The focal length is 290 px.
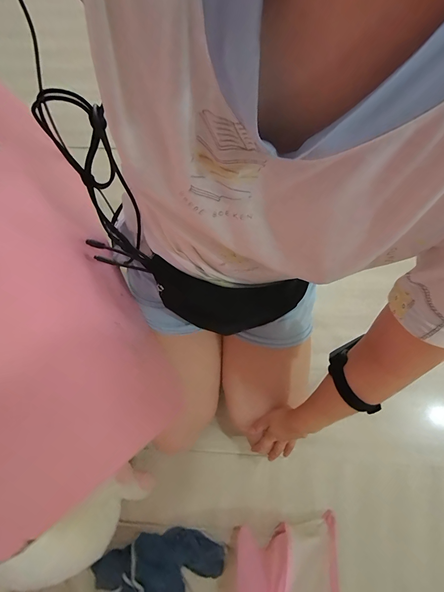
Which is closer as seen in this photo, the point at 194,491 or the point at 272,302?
the point at 272,302

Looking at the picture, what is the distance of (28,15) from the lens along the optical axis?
0.357 m

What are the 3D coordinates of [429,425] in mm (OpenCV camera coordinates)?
(493, 307, 687)

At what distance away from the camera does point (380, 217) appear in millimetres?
202

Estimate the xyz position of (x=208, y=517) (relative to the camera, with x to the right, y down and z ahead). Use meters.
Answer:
(-0.031, 0.513, 0.670)

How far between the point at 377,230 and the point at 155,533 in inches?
30.97

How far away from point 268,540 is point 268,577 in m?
0.126

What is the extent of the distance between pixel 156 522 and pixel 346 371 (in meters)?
0.605

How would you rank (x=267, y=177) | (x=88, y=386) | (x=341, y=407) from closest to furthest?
(x=267, y=177)
(x=88, y=386)
(x=341, y=407)

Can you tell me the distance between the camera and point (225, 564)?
635 millimetres

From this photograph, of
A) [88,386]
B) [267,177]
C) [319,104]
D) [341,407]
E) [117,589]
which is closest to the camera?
[319,104]

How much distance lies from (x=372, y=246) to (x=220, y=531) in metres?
0.731

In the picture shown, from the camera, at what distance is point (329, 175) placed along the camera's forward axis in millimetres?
195

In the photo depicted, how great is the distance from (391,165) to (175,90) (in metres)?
0.139

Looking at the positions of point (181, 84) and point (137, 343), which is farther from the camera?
point (137, 343)

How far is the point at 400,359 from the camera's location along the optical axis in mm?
326

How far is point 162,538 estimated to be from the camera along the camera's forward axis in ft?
2.132

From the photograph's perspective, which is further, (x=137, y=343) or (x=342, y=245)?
(x=137, y=343)

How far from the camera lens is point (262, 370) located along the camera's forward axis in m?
0.546

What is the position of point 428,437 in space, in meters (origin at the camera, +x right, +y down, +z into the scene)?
(0.487, 0.332, 0.680)

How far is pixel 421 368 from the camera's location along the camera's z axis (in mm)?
314

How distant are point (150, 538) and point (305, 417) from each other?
0.504m

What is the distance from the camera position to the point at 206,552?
642mm
